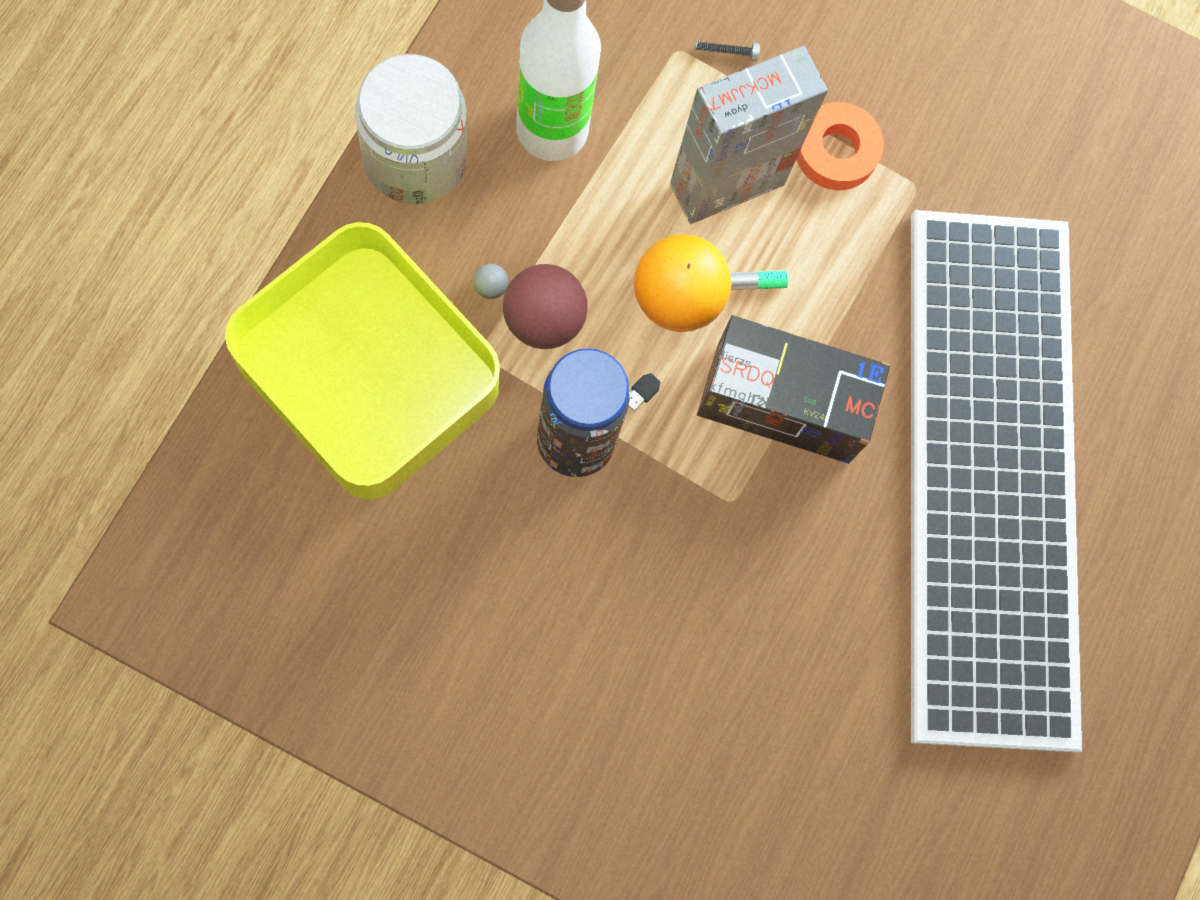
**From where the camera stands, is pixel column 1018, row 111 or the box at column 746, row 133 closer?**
the box at column 746, row 133

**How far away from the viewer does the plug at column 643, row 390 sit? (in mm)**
1246 mm

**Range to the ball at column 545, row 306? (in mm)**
1198 mm

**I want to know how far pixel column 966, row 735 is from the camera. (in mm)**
1194 mm

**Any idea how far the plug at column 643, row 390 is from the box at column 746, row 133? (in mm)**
221 mm

